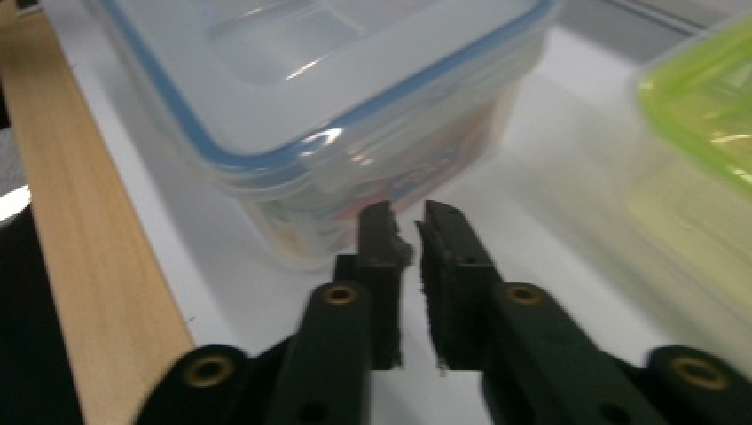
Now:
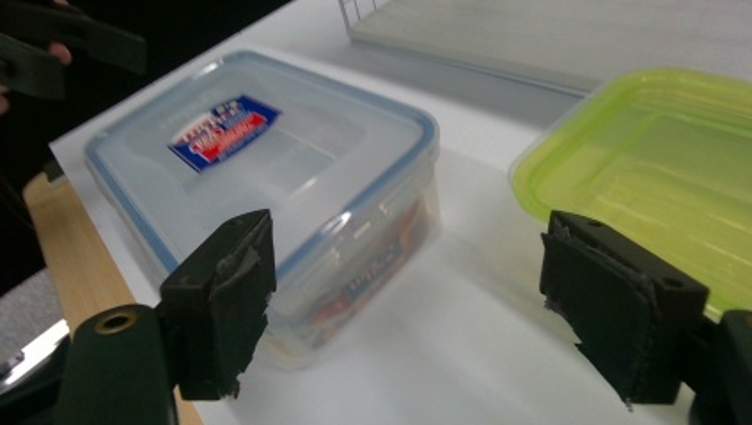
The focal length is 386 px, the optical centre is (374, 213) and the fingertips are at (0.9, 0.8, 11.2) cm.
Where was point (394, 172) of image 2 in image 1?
[501, 39]
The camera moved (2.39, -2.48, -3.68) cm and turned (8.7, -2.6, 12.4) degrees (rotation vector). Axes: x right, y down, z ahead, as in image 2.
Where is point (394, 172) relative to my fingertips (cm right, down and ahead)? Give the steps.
Match in image 1: (501, 39)
Lens distortion: small
Corrected for the turn = (501, 39) rotated by (-8.7, 2.6, -12.4) degrees = (480, 80)
Disparity in y = 80 - 172 = -92 px
Pixels from centre = 80 - 213 = -133 px
Depth = (focal length × move down - pixels from centre × move ahead) / disparity = (386 × (-2.48) - (-133) × (-3.68)) / (-92) = (-957.28 - 489.44) / (-92) = -1446.72 / (-92) = 15.7 cm
Right of the camera = (x - centre x) × depth / focal length = (394 - 374) × 15.7 / 386 = 0.8 cm
Down from the camera = (y - centre y) × depth / focal length = (172 - 213) × 15.7 / 386 = -1.7 cm
Offset = (right, down, depth) - fingertips = (0.8, -1.7, 15.7) - (0.9, 0.8, 11.2) = (-0.1, -2.5, 4.5) cm
Between the fingers? no
